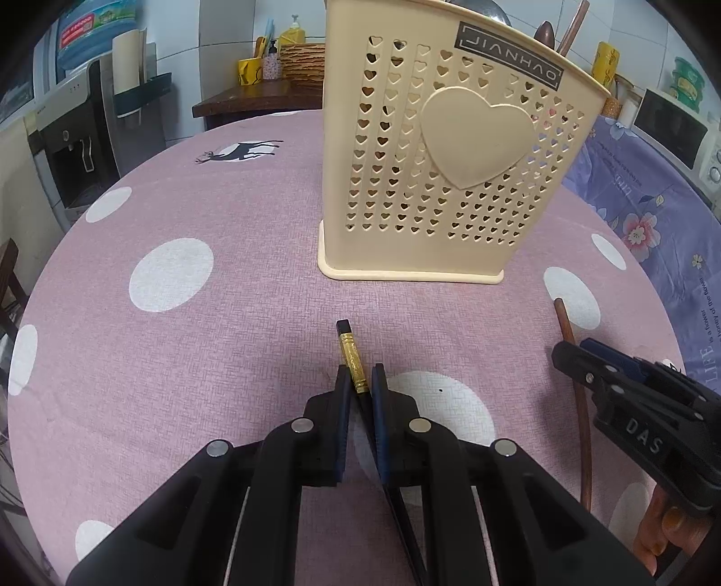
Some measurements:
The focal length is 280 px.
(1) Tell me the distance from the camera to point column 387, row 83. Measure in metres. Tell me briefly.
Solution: 0.079 m, roughly.
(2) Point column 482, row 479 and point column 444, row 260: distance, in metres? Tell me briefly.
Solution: Looks like 0.131 m.
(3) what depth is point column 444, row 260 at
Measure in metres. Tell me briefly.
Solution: Maybe 0.166 m.
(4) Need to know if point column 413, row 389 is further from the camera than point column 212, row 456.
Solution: yes
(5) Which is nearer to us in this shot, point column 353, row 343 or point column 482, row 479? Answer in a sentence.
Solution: That would be point column 482, row 479.
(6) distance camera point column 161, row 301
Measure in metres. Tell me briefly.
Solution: 0.144 m, roughly.
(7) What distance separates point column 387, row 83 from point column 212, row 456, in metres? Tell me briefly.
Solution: Just about 0.137 m.
